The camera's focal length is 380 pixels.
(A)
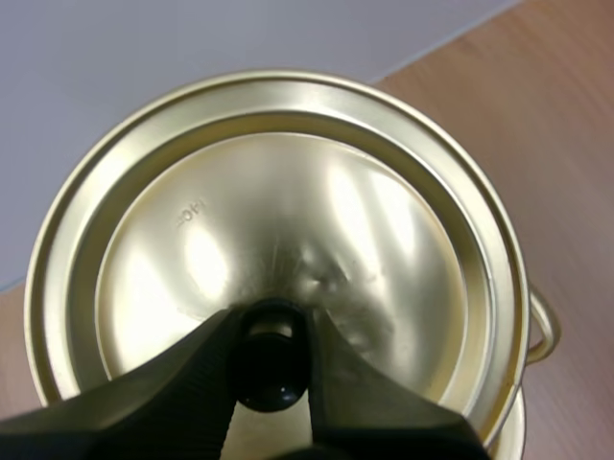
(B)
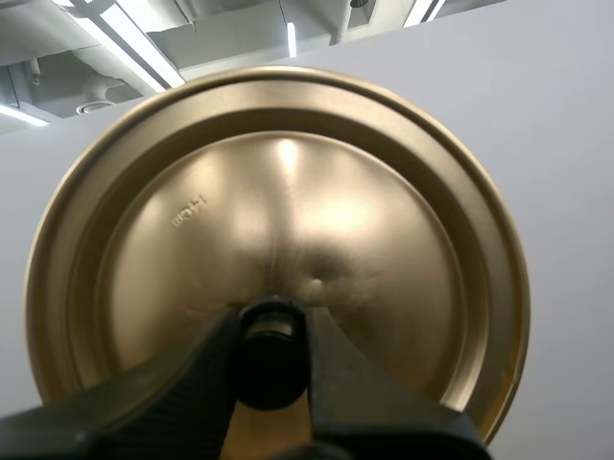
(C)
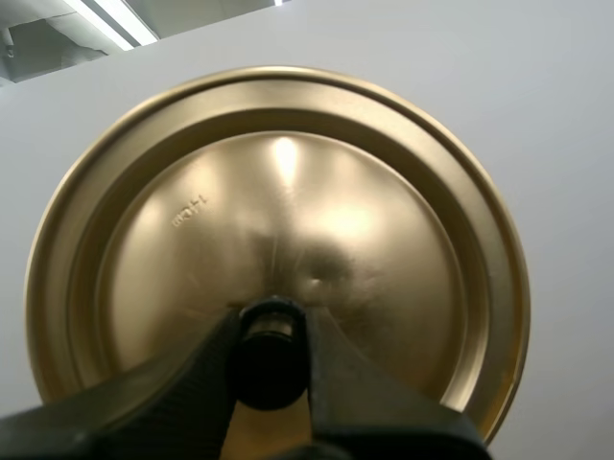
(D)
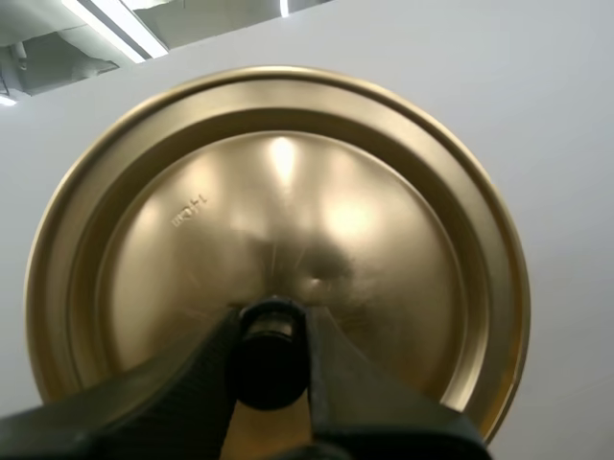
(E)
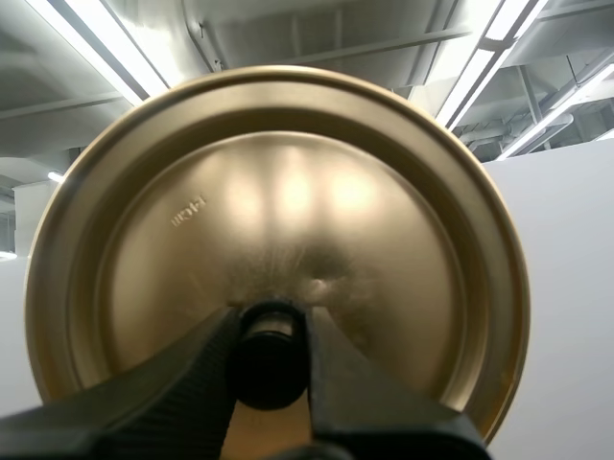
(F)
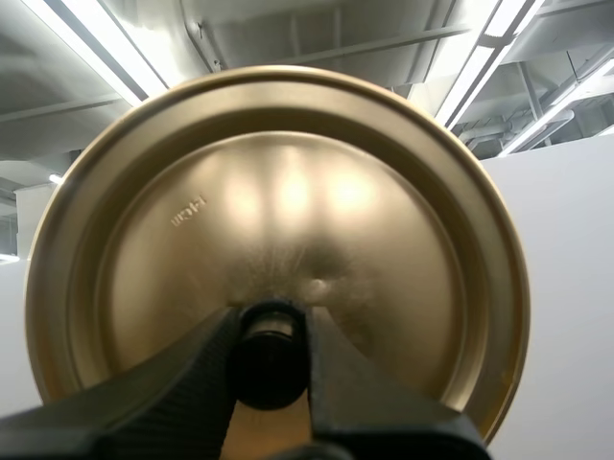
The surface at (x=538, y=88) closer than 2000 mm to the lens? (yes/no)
no
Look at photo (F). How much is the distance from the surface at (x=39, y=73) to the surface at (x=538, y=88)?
It comes to 3658 mm.
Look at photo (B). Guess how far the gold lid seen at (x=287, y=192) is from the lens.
Maybe 152 mm.
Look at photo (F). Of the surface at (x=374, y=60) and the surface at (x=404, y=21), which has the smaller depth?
The surface at (x=404, y=21).
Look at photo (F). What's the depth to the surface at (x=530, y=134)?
About 3299 mm.
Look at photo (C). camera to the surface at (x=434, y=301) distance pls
Roughly 150 mm from the viewpoint.
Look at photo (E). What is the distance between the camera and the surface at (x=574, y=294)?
Roughly 405 mm from the viewpoint.
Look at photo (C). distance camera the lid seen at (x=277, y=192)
The depth is 149 mm.
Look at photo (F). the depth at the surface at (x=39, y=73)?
It's about 2012 mm away.
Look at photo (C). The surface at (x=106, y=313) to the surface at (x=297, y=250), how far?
They're about 83 mm apart.
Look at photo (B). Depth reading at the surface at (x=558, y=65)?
About 360 mm from the camera.
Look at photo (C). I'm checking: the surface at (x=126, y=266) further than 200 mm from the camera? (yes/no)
no
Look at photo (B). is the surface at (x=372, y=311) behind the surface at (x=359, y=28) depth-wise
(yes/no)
no
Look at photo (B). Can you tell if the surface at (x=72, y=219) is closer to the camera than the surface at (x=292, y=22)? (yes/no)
yes
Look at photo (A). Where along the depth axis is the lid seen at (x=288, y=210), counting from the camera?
I'd say 148 mm.
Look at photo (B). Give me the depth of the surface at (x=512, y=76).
355 mm from the camera.
